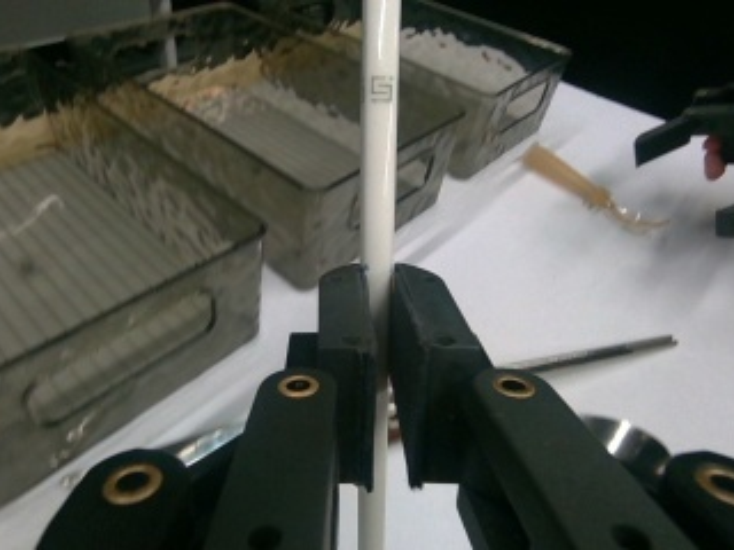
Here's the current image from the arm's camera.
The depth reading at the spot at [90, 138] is 31.9 cm.
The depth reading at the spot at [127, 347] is 25.6 cm.
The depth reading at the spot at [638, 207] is 43.3 cm.
